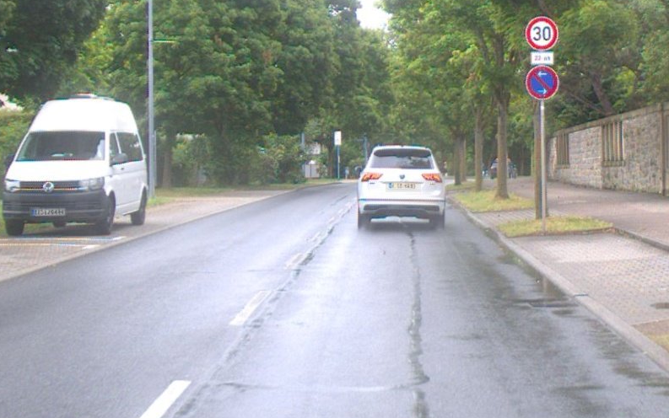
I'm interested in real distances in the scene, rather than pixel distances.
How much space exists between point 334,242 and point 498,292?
8.06 metres

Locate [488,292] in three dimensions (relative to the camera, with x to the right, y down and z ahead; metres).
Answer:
(1.73, 0.90, 15.28)

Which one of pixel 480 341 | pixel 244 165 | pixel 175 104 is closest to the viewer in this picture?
pixel 480 341

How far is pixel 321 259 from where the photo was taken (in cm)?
1935

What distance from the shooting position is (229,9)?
5234 centimetres

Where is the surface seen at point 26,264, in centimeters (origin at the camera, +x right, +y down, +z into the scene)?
(-394, 67, 1782)

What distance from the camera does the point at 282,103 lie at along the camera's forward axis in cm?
6446

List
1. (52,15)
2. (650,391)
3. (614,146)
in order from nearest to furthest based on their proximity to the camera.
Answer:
(650,391)
(52,15)
(614,146)

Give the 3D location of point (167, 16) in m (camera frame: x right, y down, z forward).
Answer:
(-6.15, -6.80, 50.63)

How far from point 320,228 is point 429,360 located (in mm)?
16594

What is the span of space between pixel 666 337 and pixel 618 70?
51817mm

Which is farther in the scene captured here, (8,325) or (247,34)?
(247,34)

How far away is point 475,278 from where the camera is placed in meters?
16.4

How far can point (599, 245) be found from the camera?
20477mm

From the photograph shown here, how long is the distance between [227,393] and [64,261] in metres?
10.6

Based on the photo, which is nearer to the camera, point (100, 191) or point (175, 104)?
point (100, 191)

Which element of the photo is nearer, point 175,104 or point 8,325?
point 8,325

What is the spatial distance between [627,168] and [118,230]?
22.3 metres

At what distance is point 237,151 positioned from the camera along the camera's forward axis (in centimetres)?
6226

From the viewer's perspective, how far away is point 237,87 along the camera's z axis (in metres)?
51.2

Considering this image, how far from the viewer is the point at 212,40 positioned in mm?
50584

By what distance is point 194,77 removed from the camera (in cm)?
5078

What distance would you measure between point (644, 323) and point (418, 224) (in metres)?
16.4
